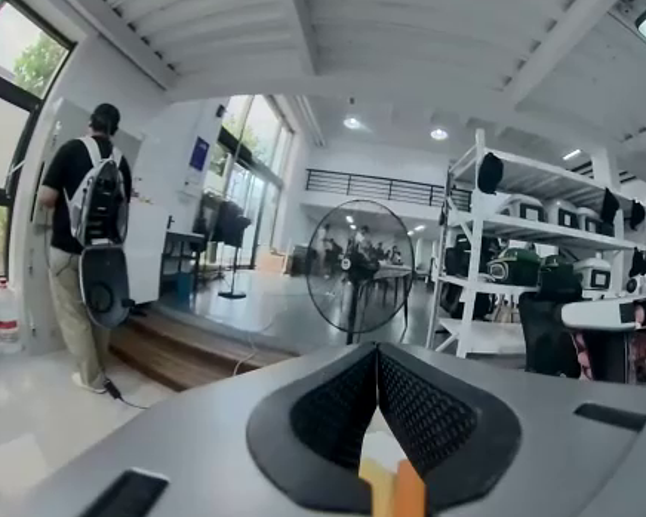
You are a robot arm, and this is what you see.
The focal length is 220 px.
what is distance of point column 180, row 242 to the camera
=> Its depth is about 3102 millimetres.
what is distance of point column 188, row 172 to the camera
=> Its depth is about 3130 millimetres.
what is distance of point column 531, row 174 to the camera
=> Its depth is about 1107 millimetres.
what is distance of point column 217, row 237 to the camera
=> Its depth is about 3772 millimetres.
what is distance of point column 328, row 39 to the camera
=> Its depth is about 1485 millimetres.
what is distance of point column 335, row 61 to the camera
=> Its depth is about 1733 millimetres.
